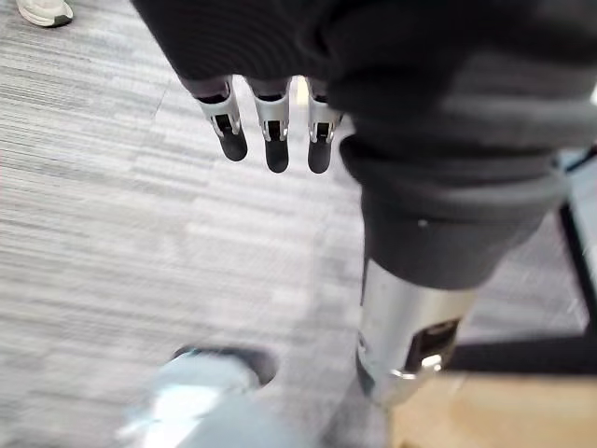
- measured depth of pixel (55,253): 616 millimetres
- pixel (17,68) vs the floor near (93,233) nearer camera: The floor near (93,233)
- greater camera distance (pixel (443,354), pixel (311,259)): Pixel (311,259)
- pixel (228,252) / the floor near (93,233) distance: 302 millimetres
